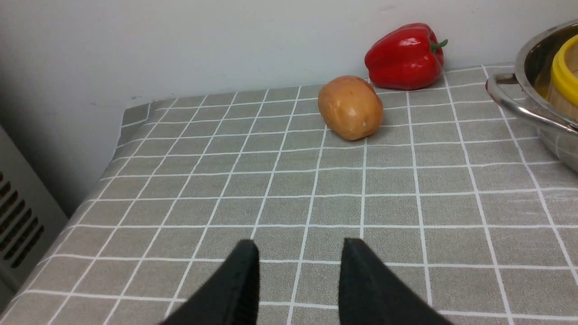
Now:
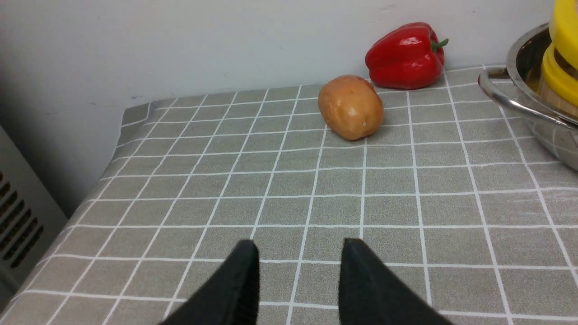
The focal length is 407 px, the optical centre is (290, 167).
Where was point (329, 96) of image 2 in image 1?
[329, 96]
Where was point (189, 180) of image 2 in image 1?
[190, 180]
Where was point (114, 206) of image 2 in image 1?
[114, 206]
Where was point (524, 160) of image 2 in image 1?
[524, 161]
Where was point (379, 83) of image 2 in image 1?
[379, 84]
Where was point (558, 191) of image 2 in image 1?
[558, 191]
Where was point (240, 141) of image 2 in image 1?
[240, 142]
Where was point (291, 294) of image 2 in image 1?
[292, 294]
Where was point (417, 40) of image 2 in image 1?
[416, 41]
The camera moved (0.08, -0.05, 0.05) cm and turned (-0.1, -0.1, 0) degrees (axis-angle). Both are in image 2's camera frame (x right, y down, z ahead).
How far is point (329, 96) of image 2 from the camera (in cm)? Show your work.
In image 1: (329, 96)
Lens distortion: small
Without the rotation = (329, 96) rotated by (0.1, 0.1, 0) degrees = (330, 95)
Parallax in x = 330 − 329 = 1 px, too small to triangulate
Depth ≈ 42.8 cm
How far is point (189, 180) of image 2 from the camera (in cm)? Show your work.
In image 1: (190, 180)
Lens distortion: small
Without the rotation = (190, 180) rotated by (0.1, 0.1, 0) degrees = (191, 179)
Parallax in x = 191 − 189 = 2 px, too small to triangulate
Depth ≈ 43.3 cm
